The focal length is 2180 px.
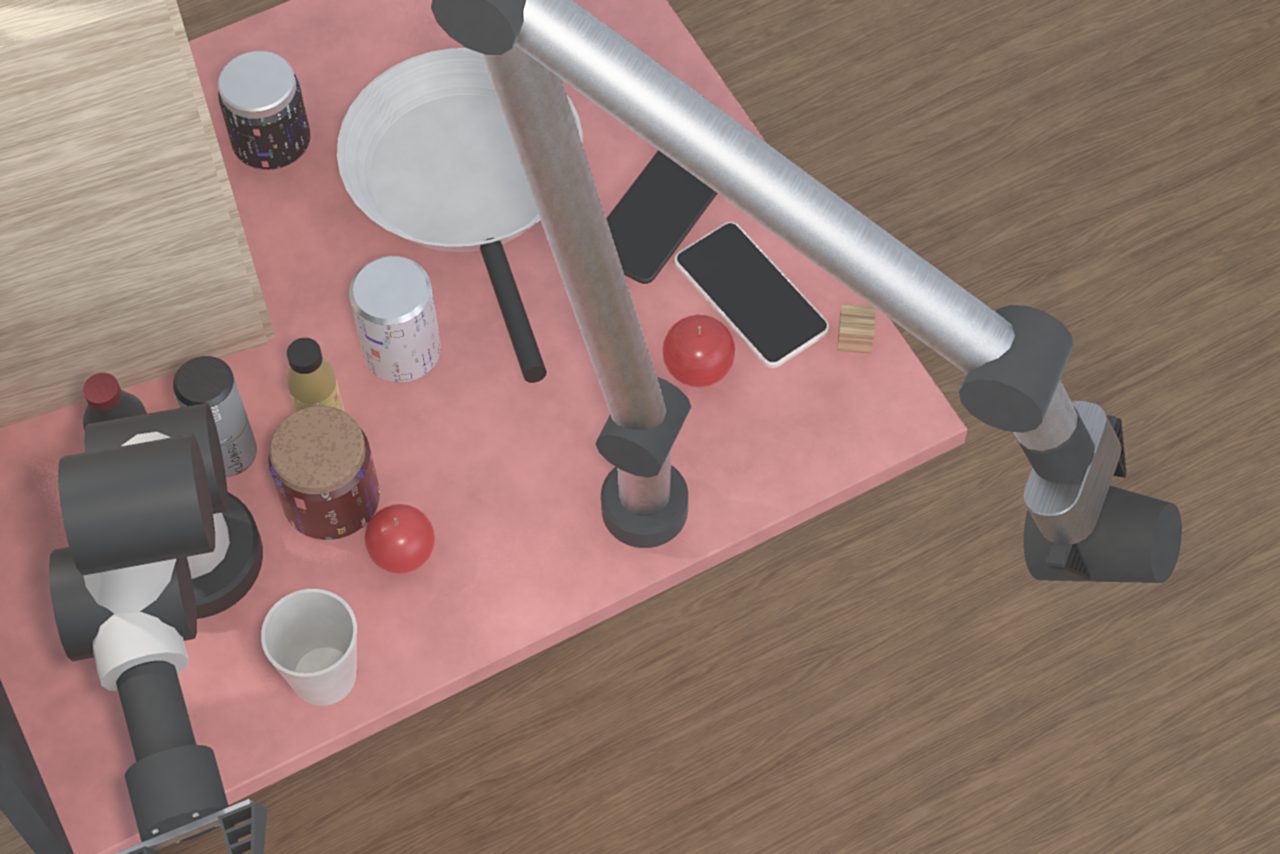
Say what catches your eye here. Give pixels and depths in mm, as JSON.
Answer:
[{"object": "can", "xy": [395, 318], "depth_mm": 1951}, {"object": "jar", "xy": [263, 110], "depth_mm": 2084}]

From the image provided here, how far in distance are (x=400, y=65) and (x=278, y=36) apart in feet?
0.527

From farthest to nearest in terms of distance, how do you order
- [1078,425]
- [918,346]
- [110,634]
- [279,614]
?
[918,346], [279,614], [110,634], [1078,425]

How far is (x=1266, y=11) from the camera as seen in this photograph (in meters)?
3.458

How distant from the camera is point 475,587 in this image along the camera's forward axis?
1.941m

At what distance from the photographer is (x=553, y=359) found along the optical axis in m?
2.056

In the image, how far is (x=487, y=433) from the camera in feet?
6.620

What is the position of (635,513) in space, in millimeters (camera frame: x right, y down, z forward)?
(-4, 77, 1935)

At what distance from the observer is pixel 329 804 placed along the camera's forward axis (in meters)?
2.826

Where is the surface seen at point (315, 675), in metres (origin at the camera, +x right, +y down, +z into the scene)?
(-0.268, 0.205, 1.801)

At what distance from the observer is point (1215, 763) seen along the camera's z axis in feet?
9.329

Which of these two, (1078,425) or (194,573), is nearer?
(1078,425)

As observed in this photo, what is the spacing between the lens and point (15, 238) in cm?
180.5

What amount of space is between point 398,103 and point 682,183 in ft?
0.983

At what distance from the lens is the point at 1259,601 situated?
295.6 centimetres

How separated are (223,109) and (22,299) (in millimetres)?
329

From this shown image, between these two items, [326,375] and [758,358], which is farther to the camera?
[758,358]

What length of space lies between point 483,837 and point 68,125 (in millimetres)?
1354
